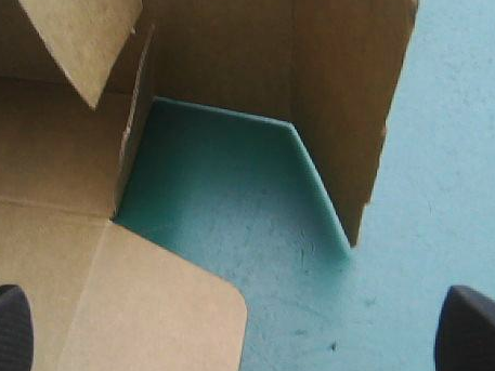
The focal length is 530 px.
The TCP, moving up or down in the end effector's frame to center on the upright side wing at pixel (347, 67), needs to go 1.5 in up.
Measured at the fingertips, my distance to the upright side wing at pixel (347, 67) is 5.4 in.
